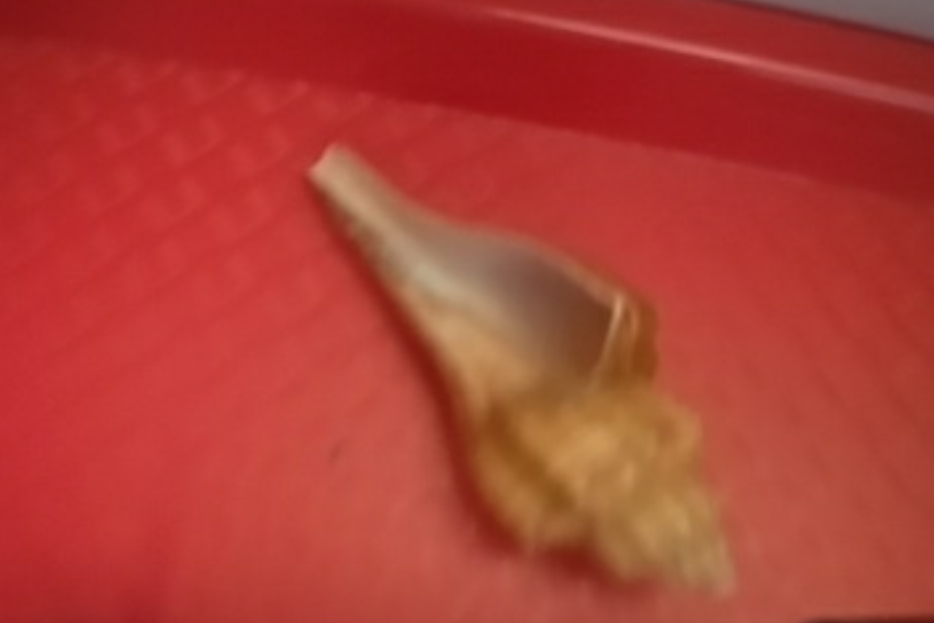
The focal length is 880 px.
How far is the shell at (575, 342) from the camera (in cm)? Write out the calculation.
True size: about 2.9 cm
Edges: (450, 410), (645, 306)
Apparent size = sqrt((645 - 450)^2 + (410 - 306)^2) = 221 px
Depth = focal length * true size / apparent size = 880 * 2.9 / 221 = 11.5 cm
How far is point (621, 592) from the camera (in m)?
0.129
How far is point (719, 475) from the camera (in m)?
0.133
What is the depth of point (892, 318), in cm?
13.6
